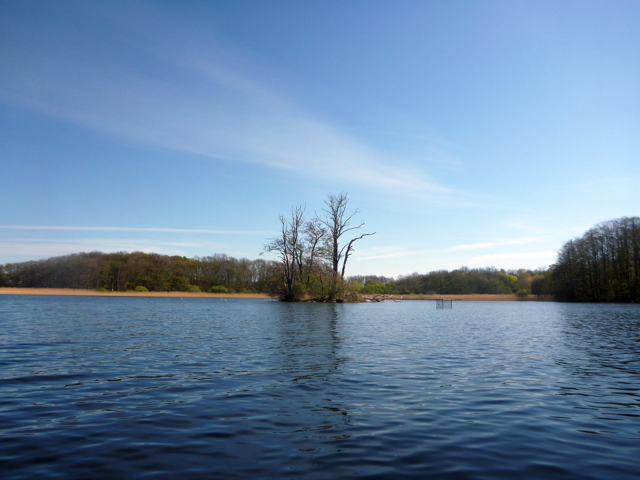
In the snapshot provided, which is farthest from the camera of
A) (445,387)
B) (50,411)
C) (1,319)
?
(1,319)

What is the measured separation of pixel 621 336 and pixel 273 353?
19002 mm

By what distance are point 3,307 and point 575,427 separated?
45.4m

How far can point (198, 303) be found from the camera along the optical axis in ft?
186

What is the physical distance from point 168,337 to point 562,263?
8477 cm

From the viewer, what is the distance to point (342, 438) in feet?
18.4

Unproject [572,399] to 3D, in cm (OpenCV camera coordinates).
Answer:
(545, 344, 826)

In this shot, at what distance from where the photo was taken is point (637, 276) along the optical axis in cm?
6915

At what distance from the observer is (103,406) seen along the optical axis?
23.2ft

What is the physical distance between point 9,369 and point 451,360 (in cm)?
1280

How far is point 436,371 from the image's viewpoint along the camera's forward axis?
35.0ft

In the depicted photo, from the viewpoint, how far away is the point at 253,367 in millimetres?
10793

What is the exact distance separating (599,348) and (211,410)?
16342mm

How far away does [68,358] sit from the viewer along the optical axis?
38.4 feet

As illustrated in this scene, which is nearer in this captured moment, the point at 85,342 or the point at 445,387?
the point at 445,387

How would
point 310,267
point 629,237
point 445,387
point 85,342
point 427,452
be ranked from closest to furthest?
1. point 427,452
2. point 445,387
3. point 85,342
4. point 310,267
5. point 629,237

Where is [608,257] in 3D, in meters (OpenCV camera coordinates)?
(55.62, 3.42, 73.97)

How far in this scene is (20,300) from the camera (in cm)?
5347

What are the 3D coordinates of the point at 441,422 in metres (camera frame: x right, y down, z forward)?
(2.06, 3.09, 6.47)

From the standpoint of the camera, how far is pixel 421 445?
543 cm

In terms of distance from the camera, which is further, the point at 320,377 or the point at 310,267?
the point at 310,267

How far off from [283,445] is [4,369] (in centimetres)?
907

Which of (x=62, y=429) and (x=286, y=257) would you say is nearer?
(x=62, y=429)
